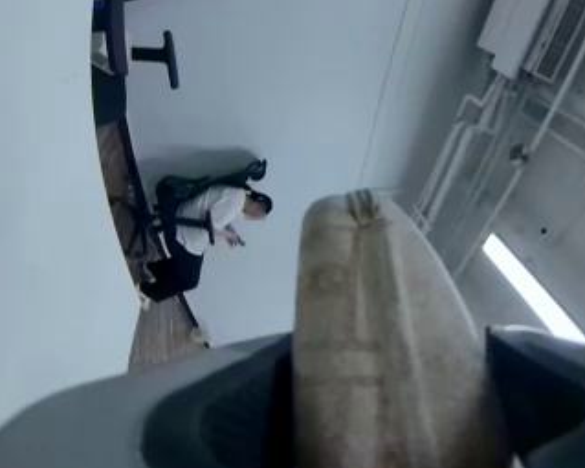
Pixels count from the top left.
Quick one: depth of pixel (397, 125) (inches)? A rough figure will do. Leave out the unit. 88
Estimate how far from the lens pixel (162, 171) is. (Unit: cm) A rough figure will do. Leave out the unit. 219
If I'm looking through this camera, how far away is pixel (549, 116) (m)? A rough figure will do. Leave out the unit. 1.19
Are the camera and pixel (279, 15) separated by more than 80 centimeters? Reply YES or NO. YES
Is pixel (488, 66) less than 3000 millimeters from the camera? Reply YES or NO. YES
